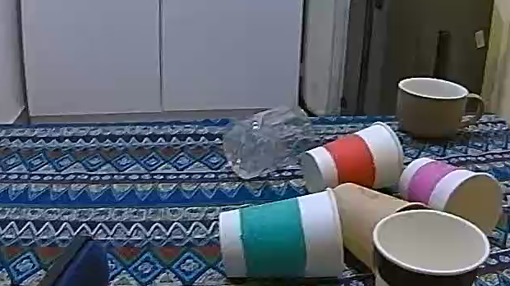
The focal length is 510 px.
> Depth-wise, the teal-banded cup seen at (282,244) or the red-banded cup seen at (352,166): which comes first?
teal-banded cup
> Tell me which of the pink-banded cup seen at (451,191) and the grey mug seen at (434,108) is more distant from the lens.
grey mug
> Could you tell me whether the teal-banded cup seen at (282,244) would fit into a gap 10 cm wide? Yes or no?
Yes
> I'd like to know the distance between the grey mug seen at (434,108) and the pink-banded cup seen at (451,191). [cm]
26.4
